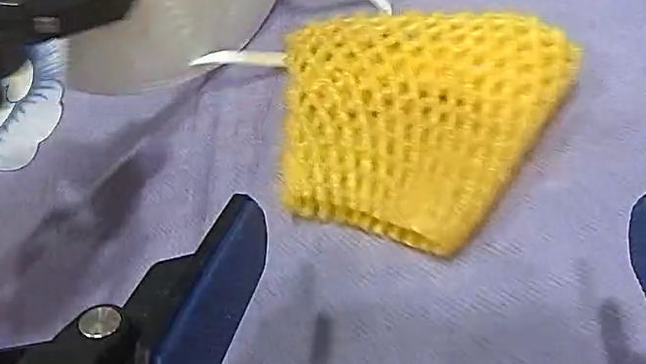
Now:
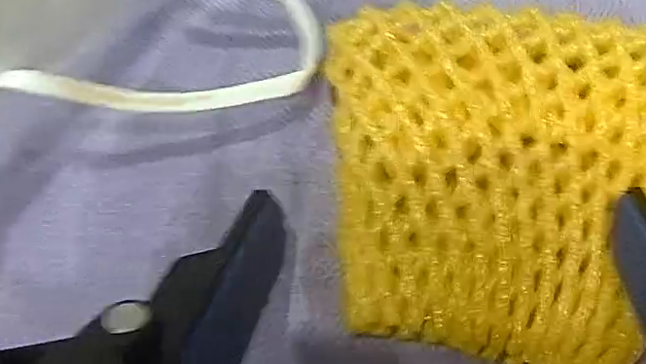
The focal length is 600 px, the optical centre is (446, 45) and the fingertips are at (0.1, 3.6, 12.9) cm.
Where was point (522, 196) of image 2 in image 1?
[399, 122]
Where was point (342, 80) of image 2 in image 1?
[292, 63]
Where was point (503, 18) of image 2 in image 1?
[393, 19]
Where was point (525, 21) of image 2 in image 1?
[407, 19]
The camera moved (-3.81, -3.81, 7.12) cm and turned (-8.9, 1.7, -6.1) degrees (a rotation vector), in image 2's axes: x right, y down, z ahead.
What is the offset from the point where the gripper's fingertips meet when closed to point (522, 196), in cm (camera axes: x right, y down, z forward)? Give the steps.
Same point in image 1: (399, 122)
Lens distortion: small
Without the rotation = (399, 122) rotated by (8.9, -1.7, 6.1) degrees = (378, 22)
Parallax in y = 22 - 196 = -174 px
Pixels from centre = 22 - 45 = -23 px
Depth = (focal length × move down - pixels from centre × move ahead) / parallax = (600 × (-3.81) - (-23) × 7.12) / (-174) = (-2286 - (-163.76)) / (-174) = -2122.24 / (-174) = 12.2 cm
Right of the camera = (x - centre x) × depth / focal length = (522 - 446) × 12.2 / 600 = 1.5 cm
Down from the camera = (y - centre y) × depth / focal length = (196 - 45) × 12.2 / 600 = 3.1 cm
Offset = (right, down, depth) - fingertips = (1.5, 3.1, 12.2) - (0.1, 3.6, 12.9) = (1.4, -0.5, -0.7) cm
Is that point where the fingertips would close? yes
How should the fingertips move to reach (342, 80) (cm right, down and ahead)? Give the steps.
Same point in image 1: (292, 63)
Lens distortion: small
Without the rotation = (292, 63) rotated by (8.9, -1.7, 6.1) degrees = (275, -48)
Parallax in y = -48 - 80 = -128 px
Pixels from centre = -48 - 45 = -93 px
Depth = (focal length × move down - pixels from centre × move ahead) / parallax = (600 × (-3.81) - (-93) × 7.12) / (-128) = (-2286 - (-662.16)) / (-128) = -1623.84 / (-128) = 12.7 cm
Right of the camera = (x - centre x) × depth / focal length = (342 - 446) × 12.7 / 600 = -2.2 cm
Down from the camera = (y - centre y) × depth / focal length = (80 - 45) × 12.7 / 600 = 0.7 cm
Offset = (right, down, depth) - fingertips = (-2.2, 0.7, 12.7) - (0.1, 3.6, 12.9) = (-2.3, -2.9, -0.2) cm
Is that point where the fingertips would close? no
